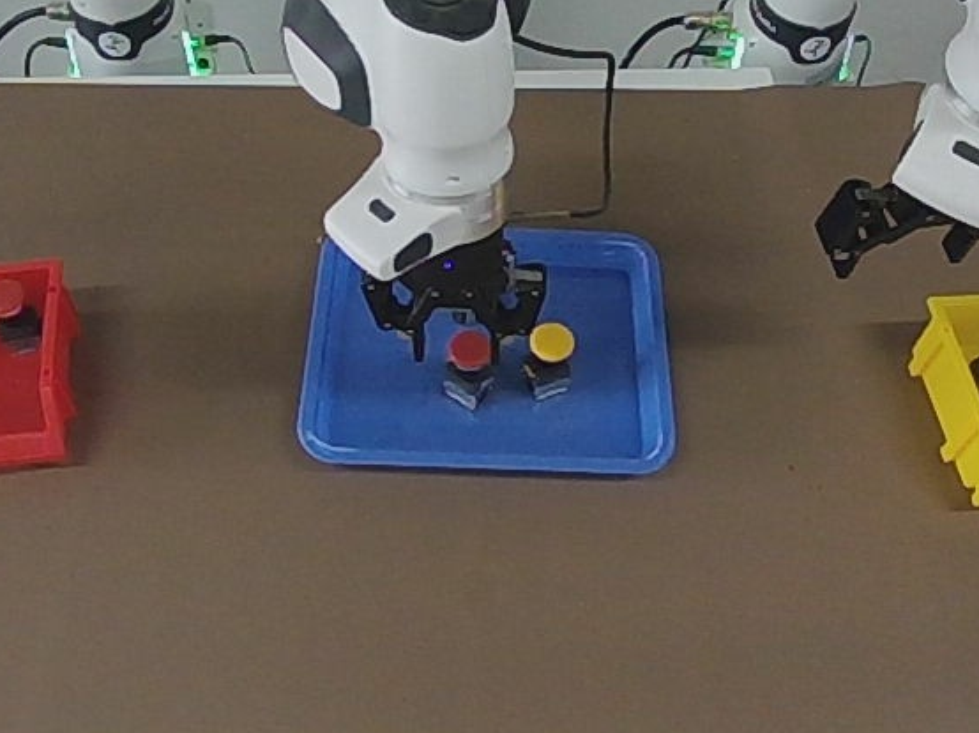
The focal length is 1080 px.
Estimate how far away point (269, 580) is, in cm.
90.1
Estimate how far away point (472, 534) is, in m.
0.928
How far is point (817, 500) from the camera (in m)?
0.950
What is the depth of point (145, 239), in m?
1.105
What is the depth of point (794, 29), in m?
1.298
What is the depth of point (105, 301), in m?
1.060
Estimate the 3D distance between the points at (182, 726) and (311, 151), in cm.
59.8
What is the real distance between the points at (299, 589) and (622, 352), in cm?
37.0
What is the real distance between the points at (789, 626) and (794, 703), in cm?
6.2
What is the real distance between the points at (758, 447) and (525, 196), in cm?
35.6
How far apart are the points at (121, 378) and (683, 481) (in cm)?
52.4
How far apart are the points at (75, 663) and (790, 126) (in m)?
0.897
